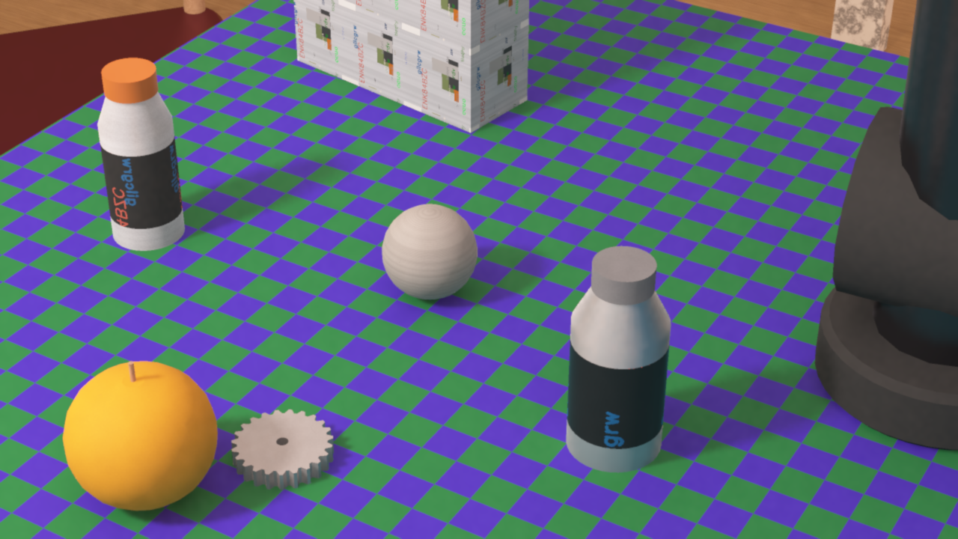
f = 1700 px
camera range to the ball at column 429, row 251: 92 centimeters.
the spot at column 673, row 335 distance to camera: 92 centimeters.
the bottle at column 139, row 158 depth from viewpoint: 96 centimeters.
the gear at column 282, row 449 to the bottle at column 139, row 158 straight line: 22 centimeters.
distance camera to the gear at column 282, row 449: 83 centimeters.
